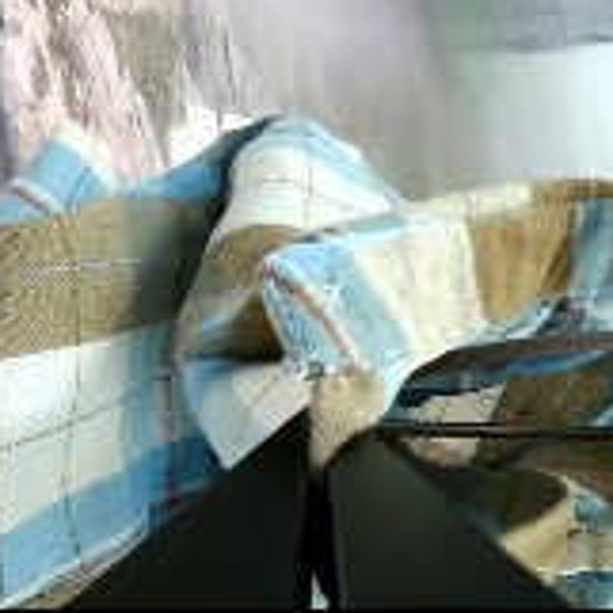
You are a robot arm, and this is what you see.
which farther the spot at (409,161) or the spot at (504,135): The spot at (504,135)
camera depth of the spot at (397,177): 49 centimeters
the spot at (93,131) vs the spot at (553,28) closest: The spot at (93,131)
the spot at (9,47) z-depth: 29 centimeters
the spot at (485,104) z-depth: 59 centimeters
